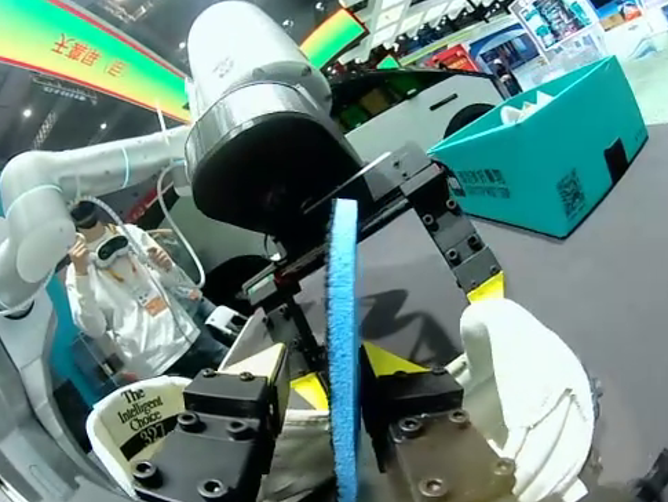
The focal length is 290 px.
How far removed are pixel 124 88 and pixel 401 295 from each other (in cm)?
649.9

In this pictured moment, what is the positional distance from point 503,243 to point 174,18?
6663mm

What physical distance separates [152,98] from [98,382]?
18.688 ft

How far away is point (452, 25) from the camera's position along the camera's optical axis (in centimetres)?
568.0

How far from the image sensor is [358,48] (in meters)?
5.97

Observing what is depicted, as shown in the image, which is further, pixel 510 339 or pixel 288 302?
pixel 288 302

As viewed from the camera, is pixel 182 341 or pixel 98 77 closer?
pixel 182 341

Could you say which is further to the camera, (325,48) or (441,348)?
(325,48)

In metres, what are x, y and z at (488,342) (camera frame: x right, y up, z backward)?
(0.053, -0.032, -0.087)

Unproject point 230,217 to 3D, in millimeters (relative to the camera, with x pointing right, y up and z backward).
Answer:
(-50, 16, -134)

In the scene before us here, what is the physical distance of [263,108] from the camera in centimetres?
9.9

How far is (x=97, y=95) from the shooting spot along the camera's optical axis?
11.998 ft

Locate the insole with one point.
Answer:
(345, 338)

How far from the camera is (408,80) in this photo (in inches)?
91.09

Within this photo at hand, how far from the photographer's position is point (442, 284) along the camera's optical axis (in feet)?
1.22

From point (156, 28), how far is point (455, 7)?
7438 millimetres

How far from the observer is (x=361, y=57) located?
6016 mm

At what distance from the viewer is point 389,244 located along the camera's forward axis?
69.2 cm
